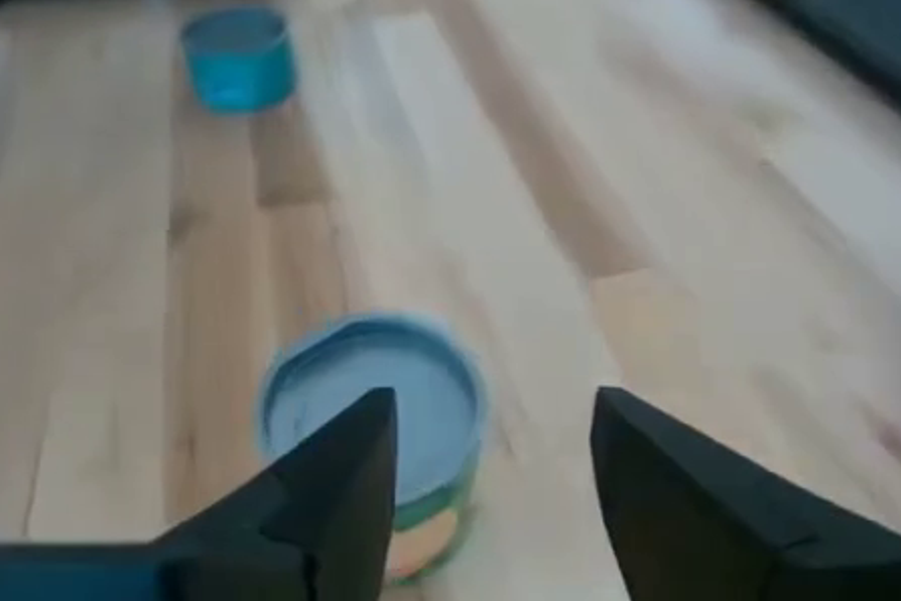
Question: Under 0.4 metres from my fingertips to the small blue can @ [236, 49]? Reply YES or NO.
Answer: YES

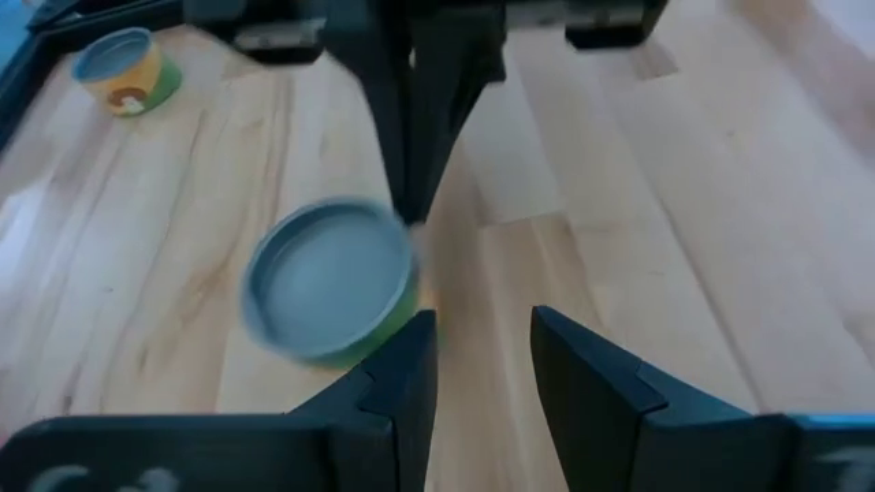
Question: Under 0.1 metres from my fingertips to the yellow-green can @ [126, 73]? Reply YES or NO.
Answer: NO

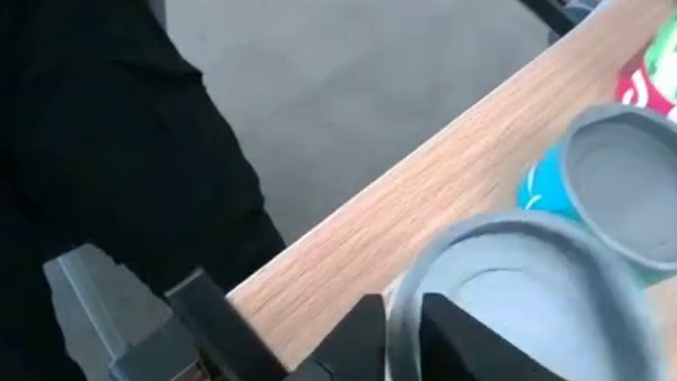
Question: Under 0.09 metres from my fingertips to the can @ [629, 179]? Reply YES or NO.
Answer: NO

